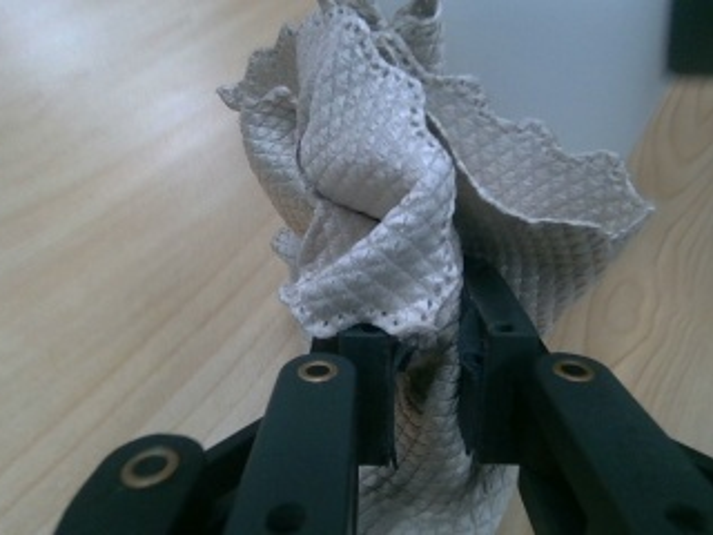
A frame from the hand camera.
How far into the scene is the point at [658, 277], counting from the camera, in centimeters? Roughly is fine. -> Roughly 18 cm.
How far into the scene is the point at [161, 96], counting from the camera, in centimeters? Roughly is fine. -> Roughly 24 cm.
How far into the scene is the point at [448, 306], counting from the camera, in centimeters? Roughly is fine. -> Roughly 8 cm.
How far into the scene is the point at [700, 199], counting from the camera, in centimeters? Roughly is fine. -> Roughly 21 cm.
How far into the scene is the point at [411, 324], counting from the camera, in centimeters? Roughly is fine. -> Roughly 8 cm.
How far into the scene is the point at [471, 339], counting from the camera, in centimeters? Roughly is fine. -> Roughly 8 cm.
